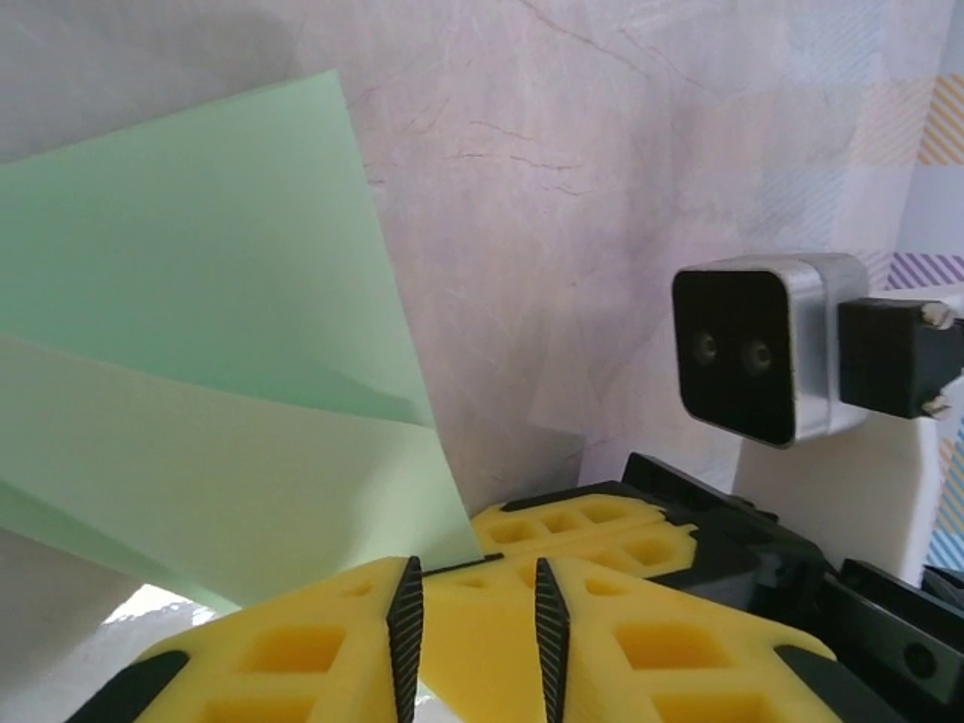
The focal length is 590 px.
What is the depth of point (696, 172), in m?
0.203
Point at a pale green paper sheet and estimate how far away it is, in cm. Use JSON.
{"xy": [252, 497], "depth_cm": 9.6}
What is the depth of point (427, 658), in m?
0.113
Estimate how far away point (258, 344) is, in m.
0.092
